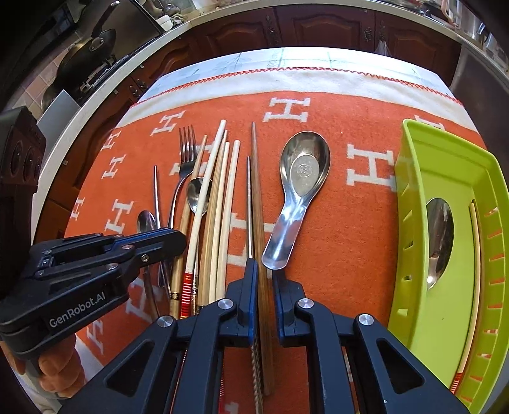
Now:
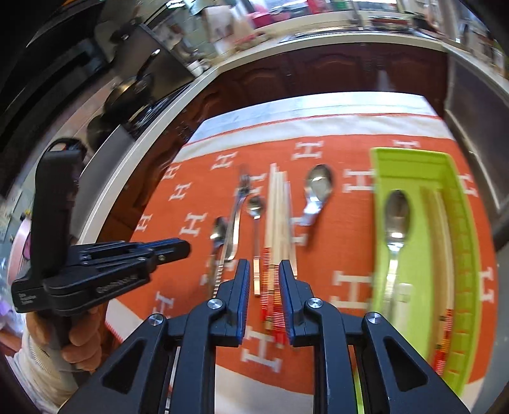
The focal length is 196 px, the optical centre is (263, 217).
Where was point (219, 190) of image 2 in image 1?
[155, 165]
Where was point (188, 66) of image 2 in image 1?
[156, 20]
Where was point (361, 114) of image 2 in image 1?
[365, 74]
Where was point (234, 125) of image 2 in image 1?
[193, 78]
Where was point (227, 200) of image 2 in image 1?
[162, 182]
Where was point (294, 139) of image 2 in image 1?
[269, 93]
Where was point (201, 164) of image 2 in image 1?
[142, 128]
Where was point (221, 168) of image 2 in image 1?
[162, 133]
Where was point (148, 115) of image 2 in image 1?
[102, 75]
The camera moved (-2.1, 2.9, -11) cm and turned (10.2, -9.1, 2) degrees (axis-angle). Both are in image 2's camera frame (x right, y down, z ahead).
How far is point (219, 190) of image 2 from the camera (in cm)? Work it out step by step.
Same point in image 1: (155, 165)
Lens distortion: too large to triangulate
Depth by eye ≈ 34.1 cm
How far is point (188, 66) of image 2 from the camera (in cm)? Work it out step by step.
Same point in image 1: (156, 20)
Lens distortion: too large to triangulate
Depth by eye ≈ 68.7 cm
